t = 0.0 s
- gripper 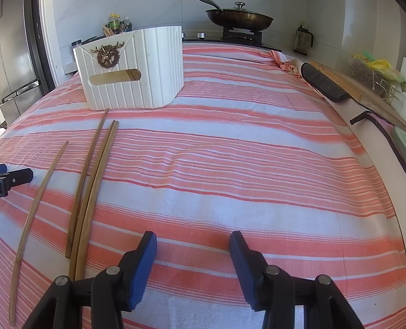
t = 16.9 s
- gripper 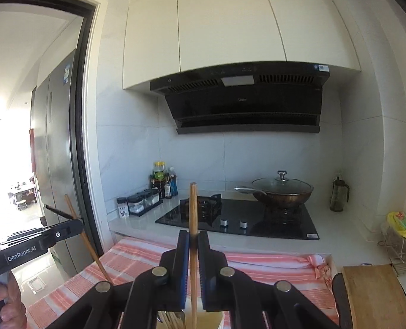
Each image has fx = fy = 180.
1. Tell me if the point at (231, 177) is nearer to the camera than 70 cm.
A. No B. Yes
A
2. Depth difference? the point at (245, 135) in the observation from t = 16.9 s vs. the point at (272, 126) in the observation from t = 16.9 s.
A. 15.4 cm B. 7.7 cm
A
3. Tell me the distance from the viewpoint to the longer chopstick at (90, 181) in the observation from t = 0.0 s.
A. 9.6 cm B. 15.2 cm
B
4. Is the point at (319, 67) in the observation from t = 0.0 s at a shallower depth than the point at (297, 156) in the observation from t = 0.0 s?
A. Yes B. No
B
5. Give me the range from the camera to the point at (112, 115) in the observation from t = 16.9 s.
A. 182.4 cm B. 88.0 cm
B
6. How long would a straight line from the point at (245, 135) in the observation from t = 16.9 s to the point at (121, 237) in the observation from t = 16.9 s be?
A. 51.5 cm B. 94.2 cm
B
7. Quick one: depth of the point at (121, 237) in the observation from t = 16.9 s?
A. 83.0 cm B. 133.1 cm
A
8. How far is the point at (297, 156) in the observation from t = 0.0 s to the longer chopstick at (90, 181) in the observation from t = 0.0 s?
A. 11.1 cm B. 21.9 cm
B
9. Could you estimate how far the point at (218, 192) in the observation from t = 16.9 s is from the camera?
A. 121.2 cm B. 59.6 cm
A
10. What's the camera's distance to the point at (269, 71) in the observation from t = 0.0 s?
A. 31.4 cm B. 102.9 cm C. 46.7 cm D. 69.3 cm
C
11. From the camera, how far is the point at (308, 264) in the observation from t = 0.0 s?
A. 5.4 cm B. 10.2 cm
B
